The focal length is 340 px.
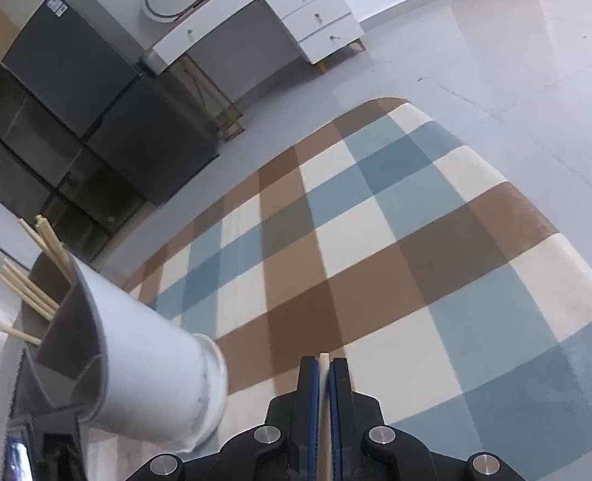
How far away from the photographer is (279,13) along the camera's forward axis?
1420 mm

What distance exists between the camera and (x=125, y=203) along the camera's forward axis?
1935 mm

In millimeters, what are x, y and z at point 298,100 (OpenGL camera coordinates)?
(5, 726, -1636)

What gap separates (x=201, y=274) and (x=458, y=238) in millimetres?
297

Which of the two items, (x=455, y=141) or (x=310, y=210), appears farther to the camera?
(x=310, y=210)

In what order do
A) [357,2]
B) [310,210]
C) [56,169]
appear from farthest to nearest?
[357,2] → [56,169] → [310,210]

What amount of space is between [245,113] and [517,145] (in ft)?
5.557

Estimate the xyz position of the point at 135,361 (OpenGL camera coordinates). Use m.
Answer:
(-0.111, -0.078, -0.198)

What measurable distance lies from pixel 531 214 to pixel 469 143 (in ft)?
2.251

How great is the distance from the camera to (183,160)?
5.805ft

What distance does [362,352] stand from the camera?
0.211 m

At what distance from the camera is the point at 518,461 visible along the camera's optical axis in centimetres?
11.3

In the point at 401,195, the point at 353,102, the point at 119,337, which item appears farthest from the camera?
the point at 353,102

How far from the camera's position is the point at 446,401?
158 mm

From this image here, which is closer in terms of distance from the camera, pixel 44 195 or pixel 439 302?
pixel 439 302

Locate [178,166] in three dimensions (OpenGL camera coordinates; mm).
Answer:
(-663, 424, -1778)

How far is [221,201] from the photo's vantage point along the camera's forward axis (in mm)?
489

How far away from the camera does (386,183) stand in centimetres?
30.0

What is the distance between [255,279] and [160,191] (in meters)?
1.714

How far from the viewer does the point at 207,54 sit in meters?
1.879

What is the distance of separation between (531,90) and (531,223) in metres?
0.895

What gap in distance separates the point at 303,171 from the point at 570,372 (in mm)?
345

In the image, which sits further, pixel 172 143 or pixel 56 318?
pixel 172 143
